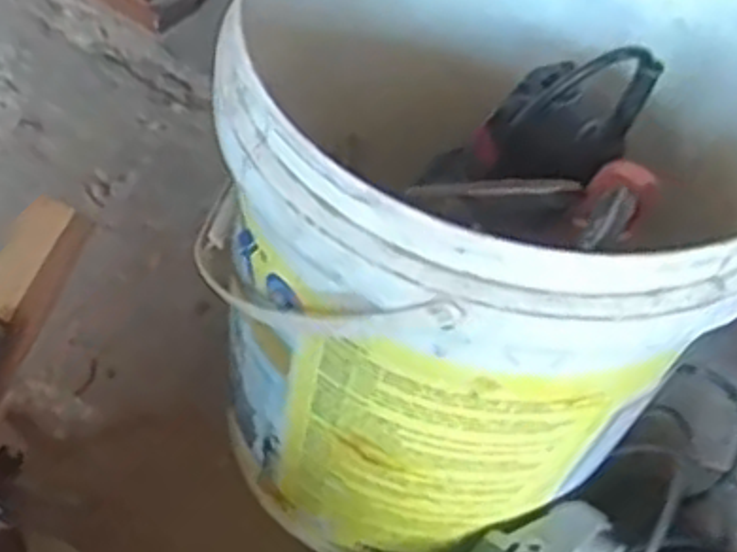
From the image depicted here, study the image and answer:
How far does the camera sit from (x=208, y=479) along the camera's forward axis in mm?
769

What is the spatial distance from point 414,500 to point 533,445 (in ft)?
0.29

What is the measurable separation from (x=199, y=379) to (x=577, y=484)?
11.49 inches

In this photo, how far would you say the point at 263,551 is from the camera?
741 millimetres

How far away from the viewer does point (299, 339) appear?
58.3cm

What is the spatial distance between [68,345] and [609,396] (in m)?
0.44

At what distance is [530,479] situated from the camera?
25.37 inches

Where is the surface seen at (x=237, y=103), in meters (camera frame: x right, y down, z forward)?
(-0.066, -0.086, 0.540)

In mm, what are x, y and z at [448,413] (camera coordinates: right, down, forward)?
(41, 73, 576)

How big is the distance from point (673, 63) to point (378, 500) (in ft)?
1.03

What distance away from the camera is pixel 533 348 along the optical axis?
523mm

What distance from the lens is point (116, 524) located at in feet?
2.47

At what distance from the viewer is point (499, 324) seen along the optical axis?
0.50 m

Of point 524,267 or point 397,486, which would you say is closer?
point 524,267

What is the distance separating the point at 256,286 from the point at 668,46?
11.27 inches

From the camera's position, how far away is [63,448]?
0.78m

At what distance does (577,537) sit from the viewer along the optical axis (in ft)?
2.22

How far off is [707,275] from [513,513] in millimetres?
249

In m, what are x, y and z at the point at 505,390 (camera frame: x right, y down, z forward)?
(0.067, 0.058, 0.556)
